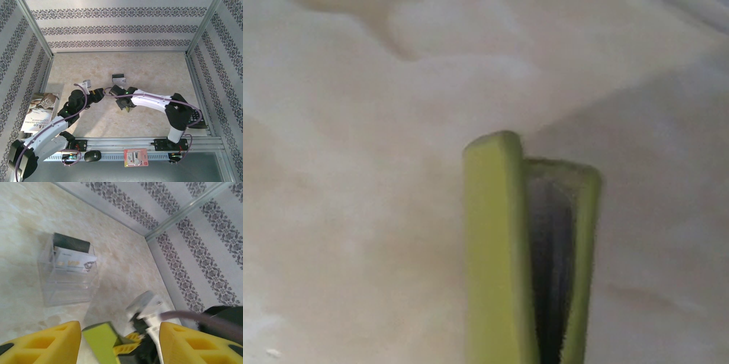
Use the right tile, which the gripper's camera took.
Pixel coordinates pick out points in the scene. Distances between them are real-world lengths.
**dist pixel column 247, row 63 to pixel column 383, row 267? No need to be exact.**
About 6 cm

**What's the distance from my viewpoint to pixel column 247, row 63? No need to be exact.**
About 14 cm

**Calculate the distance from pixel column 420, row 309 to pixel column 449, row 340. No need to be exact.**
About 1 cm

**What's the camera's distance to pixel column 429, row 177? No need to be exact.**
About 15 cm

